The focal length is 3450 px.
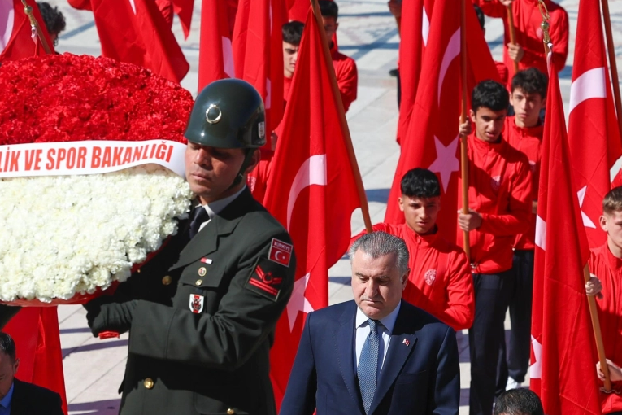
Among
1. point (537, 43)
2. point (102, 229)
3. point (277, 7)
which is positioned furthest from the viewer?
point (537, 43)

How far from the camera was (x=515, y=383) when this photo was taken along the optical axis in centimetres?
2255

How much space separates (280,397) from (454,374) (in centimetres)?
439

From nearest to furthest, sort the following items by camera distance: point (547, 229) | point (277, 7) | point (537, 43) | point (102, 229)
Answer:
1. point (102, 229)
2. point (547, 229)
3. point (277, 7)
4. point (537, 43)

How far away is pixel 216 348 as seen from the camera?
10502mm

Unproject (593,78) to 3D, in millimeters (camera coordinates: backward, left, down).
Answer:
(-19659, -1612, -735)

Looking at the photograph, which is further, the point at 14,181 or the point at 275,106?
the point at 275,106

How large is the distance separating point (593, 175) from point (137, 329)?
9283mm

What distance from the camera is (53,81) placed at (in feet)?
37.5

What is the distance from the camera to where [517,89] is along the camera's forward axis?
2169cm

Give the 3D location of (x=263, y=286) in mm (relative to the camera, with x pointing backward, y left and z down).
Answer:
(-10696, 148, 245)

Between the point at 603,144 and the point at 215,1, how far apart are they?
9.97 feet

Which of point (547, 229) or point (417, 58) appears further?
point (417, 58)

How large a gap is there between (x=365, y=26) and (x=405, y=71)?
59.3ft

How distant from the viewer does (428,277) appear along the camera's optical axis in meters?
18.3

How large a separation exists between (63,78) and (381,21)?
97.1 feet

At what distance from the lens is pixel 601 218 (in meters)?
19.2

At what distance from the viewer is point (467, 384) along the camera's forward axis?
22.6m

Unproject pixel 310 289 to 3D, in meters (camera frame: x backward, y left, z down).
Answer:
(-18.74, 0.00, 0.44)

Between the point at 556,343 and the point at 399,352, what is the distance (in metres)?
3.35

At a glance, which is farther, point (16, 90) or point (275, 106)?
point (275, 106)

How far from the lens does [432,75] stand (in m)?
20.0

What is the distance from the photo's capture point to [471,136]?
21301 mm
